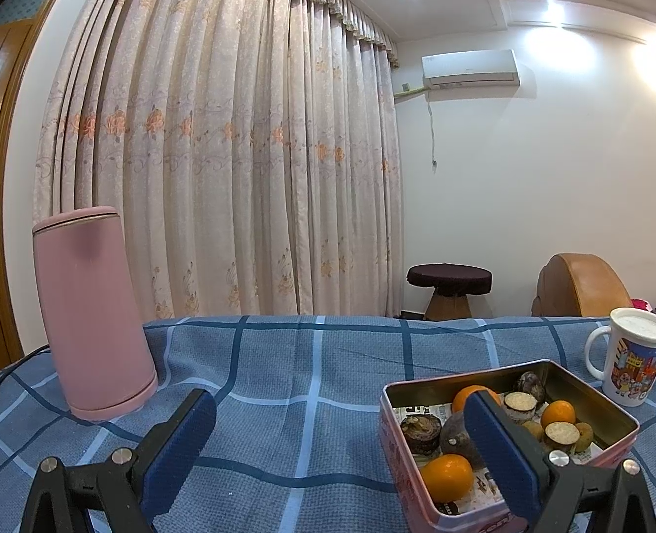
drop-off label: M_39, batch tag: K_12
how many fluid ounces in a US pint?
16 fl oz
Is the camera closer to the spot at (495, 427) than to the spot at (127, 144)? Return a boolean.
true
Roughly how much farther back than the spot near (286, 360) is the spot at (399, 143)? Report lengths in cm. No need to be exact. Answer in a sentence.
The extra depth of the spot at (399, 143) over the spot near (286, 360) is 220cm.
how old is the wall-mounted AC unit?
Can't tell from a photo
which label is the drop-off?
M_39
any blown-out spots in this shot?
Yes, the ceiling lights leave overexposed patches at the top right.
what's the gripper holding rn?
Nothing, the jaws are open
